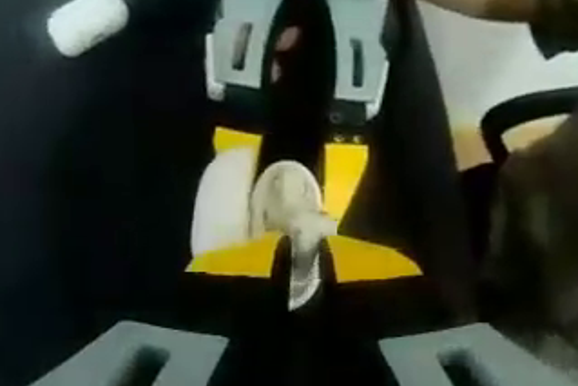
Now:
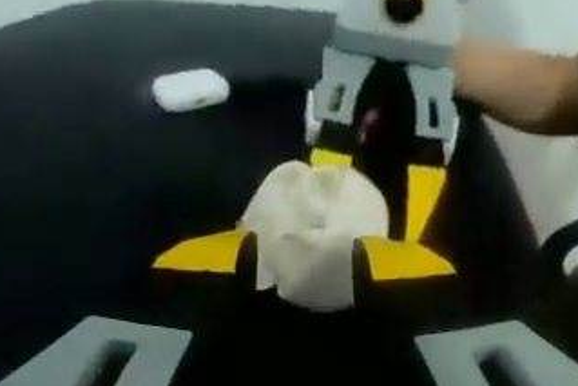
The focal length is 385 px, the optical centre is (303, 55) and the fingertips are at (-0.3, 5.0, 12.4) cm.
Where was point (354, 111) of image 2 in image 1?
[263, 61]
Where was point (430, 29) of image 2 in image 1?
out of view
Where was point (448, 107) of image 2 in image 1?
[376, 52]
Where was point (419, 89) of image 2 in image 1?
[341, 28]
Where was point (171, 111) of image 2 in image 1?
[70, 55]
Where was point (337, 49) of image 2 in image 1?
out of view
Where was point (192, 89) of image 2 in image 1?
[89, 23]
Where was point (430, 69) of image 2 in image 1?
out of view
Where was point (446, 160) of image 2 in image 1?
[370, 118]
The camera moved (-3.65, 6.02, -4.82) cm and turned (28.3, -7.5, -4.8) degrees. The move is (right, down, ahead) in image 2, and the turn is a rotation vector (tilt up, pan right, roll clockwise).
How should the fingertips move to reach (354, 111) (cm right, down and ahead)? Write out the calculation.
In image 1: (263, 61)
Lens distortion: small
With the camera's turn undone = (263, 61) rotated by (-28.3, 7.5, 4.8) degrees = (303, 268)
Parallax in y = 268 - 111 = 157 px
Pixels from centre = 268 - 55 = 213 px
Depth = (focal length * move down - pixels from centre * move ahead) / parallax = (385 * 6.02 - 213 * (-4.82)) / 157 = (2317.7 - (-1026.66)) / 157 = 3344.36 / 157 = 21.3 cm
Right of the camera = (x - centre x) * depth / focal length = (354 - 303) * 21.3 / 385 = 2.8 cm
Down from the camera = (y - centre y) * depth / focal length = (111 - 55) * 21.3 / 385 = 3.1 cm
From the fingertips = (right, down, depth) - fingertips = (2.8, 3.1, 21.3) - (-0.3, 5.0, 12.4) = (3.1, -1.9, 8.9) cm
Would closing now pinch that exact spot? no
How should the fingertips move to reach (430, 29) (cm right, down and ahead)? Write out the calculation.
In image 1: out of view, so can't triangulate
Depth ~ 21.8 cm
Right of the camera ~ 7.5 cm
Down from the camera ~ -1.5 cm
From the fingertips = (right, down, depth) - fingertips = (7.5, -1.5, 21.8) - (-0.3, 5.0, 12.4) = (7.8, -6.5, 9.4) cm
Would closing now pinch that exact spot? no
